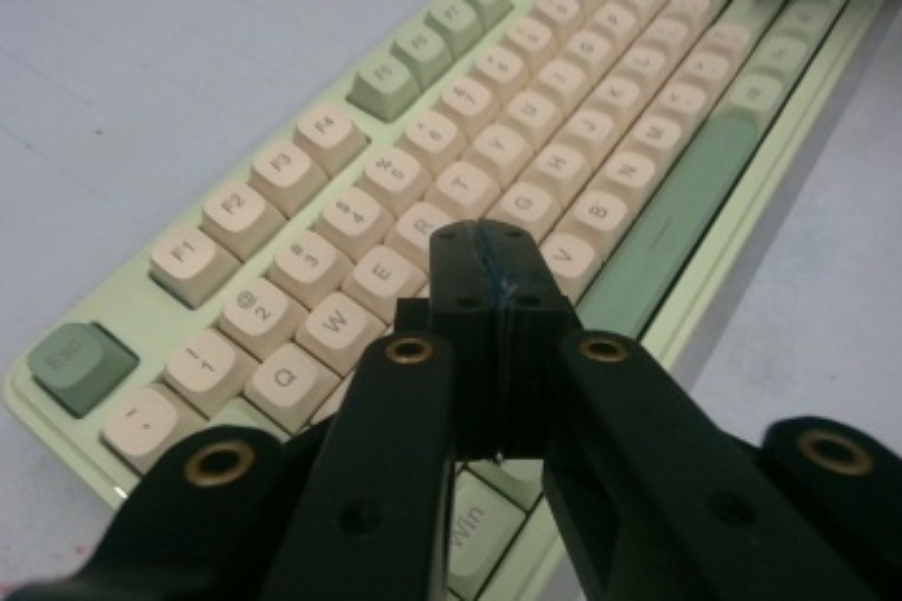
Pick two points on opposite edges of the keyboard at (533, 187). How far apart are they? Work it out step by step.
Actual size ≈ 23.6 cm
Endpoints: (81, 301), (813, 117)
Size in the image = sqrt((813 - 81)^2 + (301 - 117)^2) = 755 px
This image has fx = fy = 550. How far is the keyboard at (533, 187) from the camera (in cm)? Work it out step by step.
Distance = focal length * actual size / size in the image = 550 * 23.6 / 755 = 17.2 cm
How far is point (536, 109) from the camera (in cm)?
17.8
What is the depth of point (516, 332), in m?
0.08
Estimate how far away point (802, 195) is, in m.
0.19
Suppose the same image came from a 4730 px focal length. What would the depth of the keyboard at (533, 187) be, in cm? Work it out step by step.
Distance = focal length * actual size / size in the image = 4730 * 23.6 / 755 = 147.9 cm
